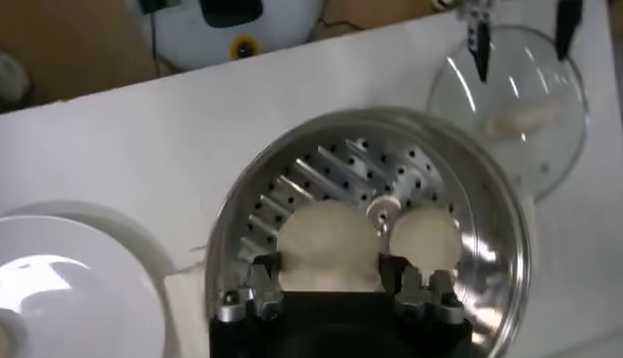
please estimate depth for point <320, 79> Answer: Depth: 18.8 inches.
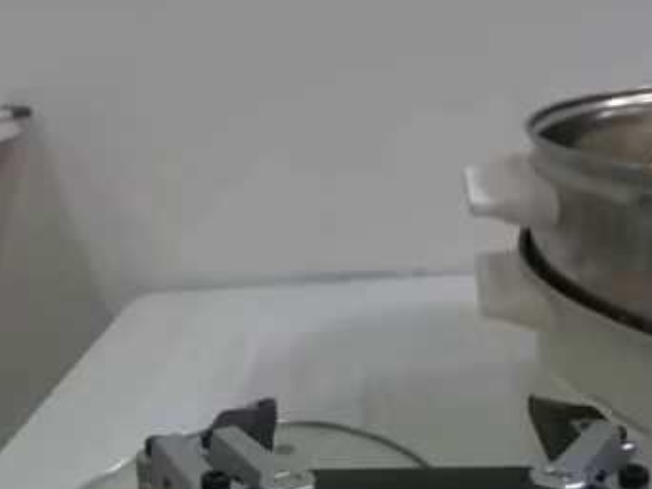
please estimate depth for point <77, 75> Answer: Depth: 26.9 inches.
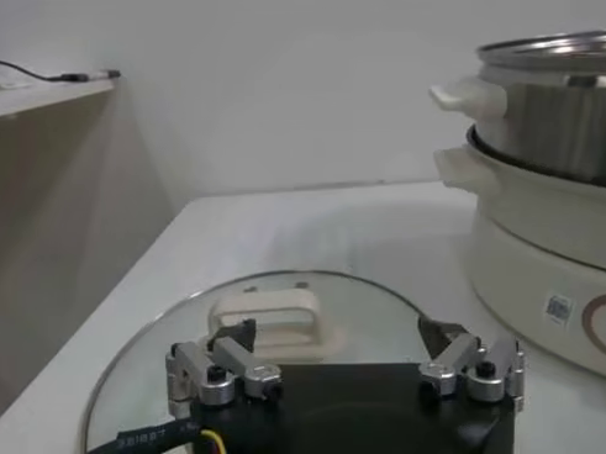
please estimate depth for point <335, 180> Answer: Depth: 27.4 inches.
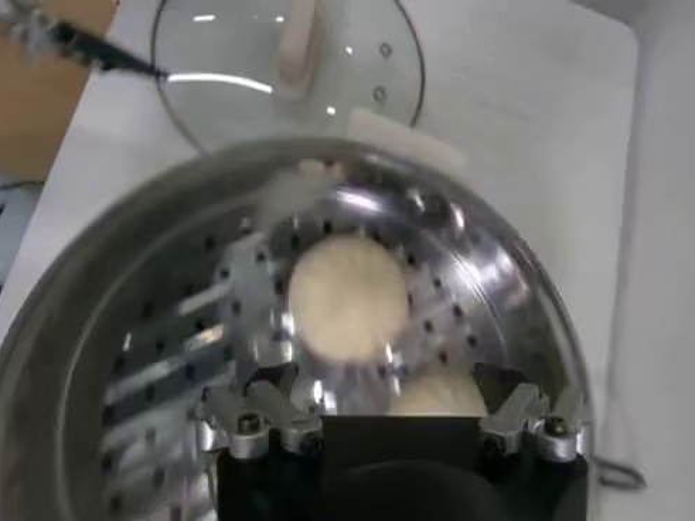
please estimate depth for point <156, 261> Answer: Depth: 11.4 inches.
